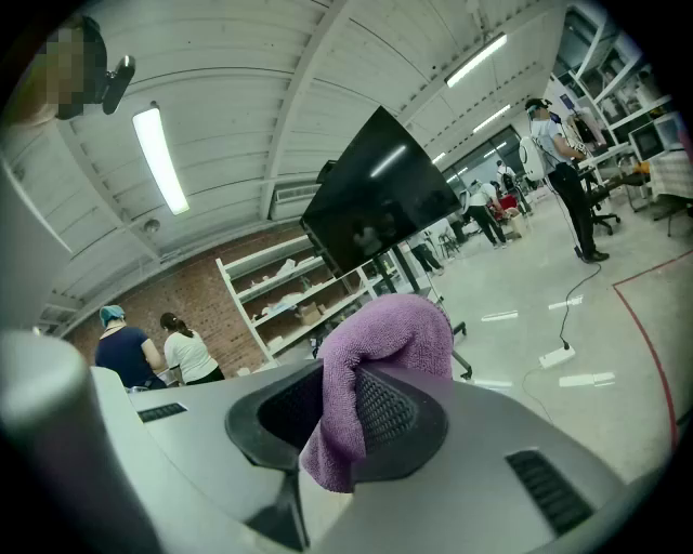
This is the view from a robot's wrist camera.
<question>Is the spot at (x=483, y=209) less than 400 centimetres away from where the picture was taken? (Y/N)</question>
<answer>Y</answer>
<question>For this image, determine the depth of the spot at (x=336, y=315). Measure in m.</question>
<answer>The spot at (x=336, y=315) sits about 3.267 metres away.</answer>
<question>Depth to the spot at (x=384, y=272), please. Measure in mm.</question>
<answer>1354 millimetres.</answer>
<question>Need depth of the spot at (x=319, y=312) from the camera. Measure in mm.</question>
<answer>About 2622 millimetres.</answer>
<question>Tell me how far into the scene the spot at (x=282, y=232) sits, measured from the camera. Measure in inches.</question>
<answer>It's 122.8 inches away.</answer>
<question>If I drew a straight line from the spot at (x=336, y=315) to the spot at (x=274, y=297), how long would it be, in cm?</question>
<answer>About 125.7 centimetres.</answer>
